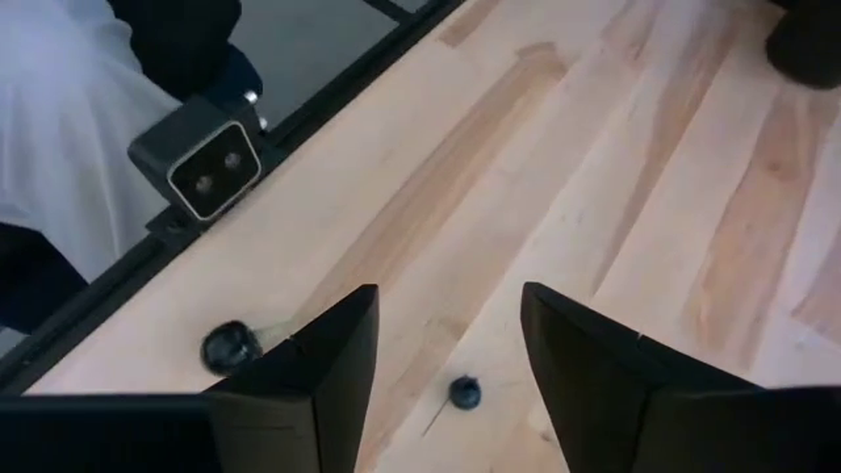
move to the small dark berry at (463,392) in tool frame (millimeters; use signs: + is right and up and forward):
(10, -82, 64)
